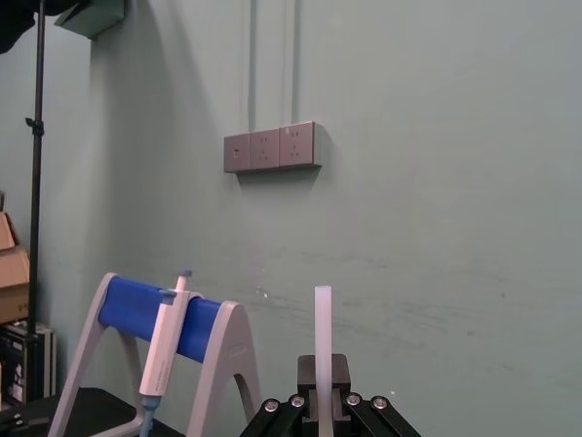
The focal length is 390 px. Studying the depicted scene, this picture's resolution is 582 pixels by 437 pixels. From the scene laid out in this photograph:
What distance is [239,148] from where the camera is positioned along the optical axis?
90.2cm

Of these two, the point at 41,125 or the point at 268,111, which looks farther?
the point at 41,125

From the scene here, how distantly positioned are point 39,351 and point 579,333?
1.663 meters

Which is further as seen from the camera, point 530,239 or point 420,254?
point 420,254

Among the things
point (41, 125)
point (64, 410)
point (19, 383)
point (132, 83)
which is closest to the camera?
point (64, 410)

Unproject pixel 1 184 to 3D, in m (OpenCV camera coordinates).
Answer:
(-1.507, -0.175, 2.018)

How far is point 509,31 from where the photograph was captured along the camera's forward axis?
23.59 inches

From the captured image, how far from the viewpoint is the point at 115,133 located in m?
1.315

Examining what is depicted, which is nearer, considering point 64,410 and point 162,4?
point 64,410

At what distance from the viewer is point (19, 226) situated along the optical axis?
73.57 inches

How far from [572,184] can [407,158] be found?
0.256m

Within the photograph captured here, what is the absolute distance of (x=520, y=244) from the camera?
0.580 m

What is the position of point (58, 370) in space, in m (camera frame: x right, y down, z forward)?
(-0.943, 0.617, 1.553)

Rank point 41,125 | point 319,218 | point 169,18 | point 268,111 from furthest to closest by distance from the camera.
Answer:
point 169,18
point 41,125
point 268,111
point 319,218

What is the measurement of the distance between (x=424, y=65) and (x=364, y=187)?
0.791 ft

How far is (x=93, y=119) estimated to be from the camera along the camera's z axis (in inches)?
55.67

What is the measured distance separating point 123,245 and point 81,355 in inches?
29.57

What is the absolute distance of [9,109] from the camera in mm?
1960

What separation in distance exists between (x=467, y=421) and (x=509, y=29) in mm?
636

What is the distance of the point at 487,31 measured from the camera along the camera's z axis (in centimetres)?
61.8

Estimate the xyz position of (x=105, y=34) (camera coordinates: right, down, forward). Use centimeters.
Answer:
(-65.4, -65.0, 137.5)

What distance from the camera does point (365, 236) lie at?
2.428ft

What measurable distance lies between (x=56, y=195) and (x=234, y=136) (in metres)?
1.077
